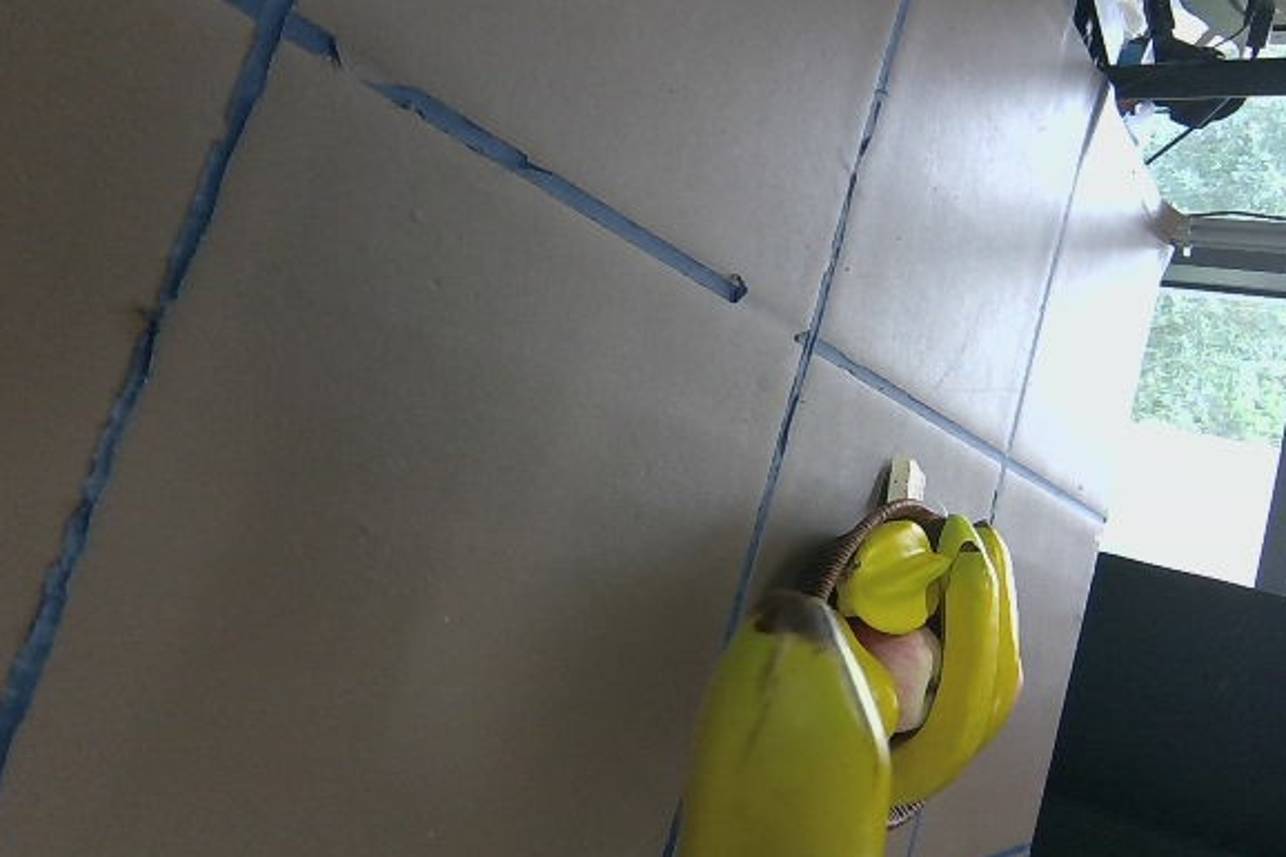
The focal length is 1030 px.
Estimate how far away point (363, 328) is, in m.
0.396
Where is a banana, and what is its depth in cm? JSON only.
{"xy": [786, 798], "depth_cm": 15.9}
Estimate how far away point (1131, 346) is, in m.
1.271
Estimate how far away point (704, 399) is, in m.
0.579
